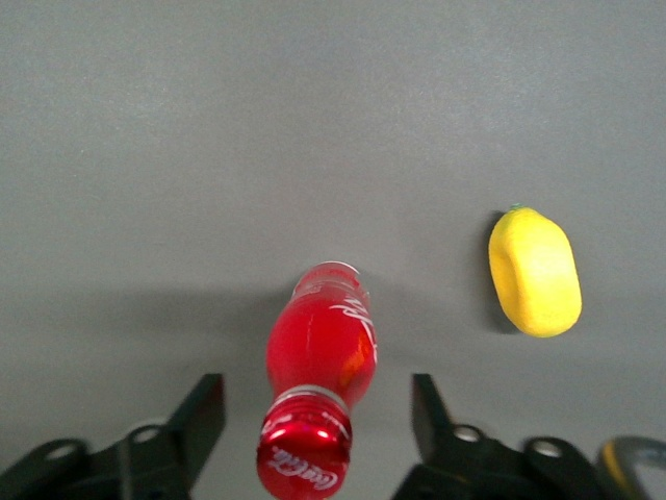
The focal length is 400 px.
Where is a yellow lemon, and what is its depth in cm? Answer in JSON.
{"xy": [536, 274], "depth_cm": 24.3}
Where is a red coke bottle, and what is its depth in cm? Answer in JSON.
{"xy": [318, 365], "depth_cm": 14.4}
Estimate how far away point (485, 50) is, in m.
0.265
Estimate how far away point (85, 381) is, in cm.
30.0
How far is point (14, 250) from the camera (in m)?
0.285
